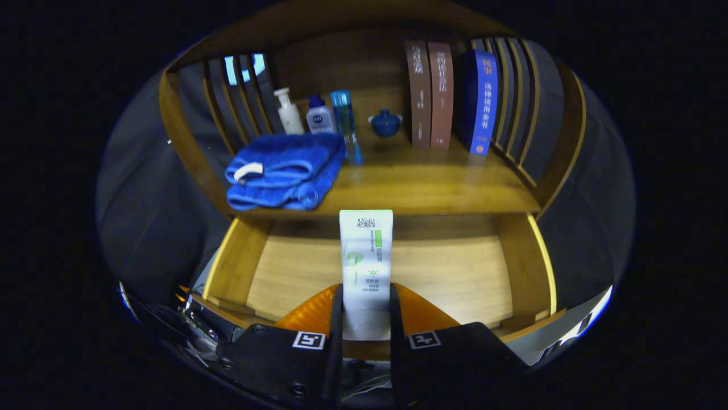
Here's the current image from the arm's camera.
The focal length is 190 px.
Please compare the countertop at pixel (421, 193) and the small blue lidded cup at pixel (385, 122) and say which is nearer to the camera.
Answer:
the countertop
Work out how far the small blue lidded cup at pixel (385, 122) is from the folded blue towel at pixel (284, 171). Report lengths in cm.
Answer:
approx. 23.5cm
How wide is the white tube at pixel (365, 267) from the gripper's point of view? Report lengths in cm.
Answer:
approx. 3.5cm
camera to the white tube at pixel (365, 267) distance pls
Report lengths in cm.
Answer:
approx. 13.0cm
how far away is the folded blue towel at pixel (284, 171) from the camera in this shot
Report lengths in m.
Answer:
approx. 0.241m
